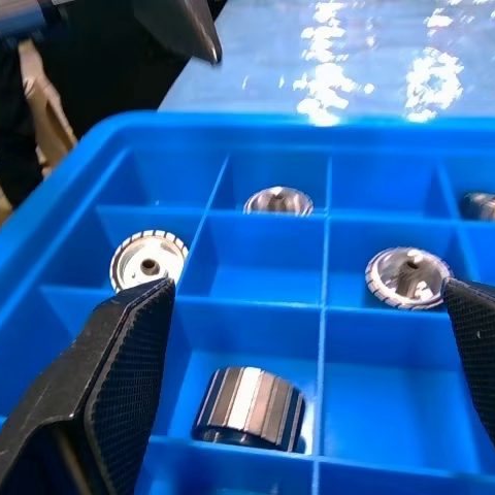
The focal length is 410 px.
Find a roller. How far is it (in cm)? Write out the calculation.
Position in the image: (249, 409)
Endpoints: (202, 401), (304, 413)
Apparent size = sqrt((304 - 202)^2 + (413 - 401)^2) = 103 px
True size ≈ 3.3 cm
Distance from the camera = focal length * true size / apparent size = 410 * 3.3 / 103 = 13.1 cm
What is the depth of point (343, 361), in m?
0.15
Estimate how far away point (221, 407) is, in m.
0.13
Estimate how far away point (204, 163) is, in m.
0.21
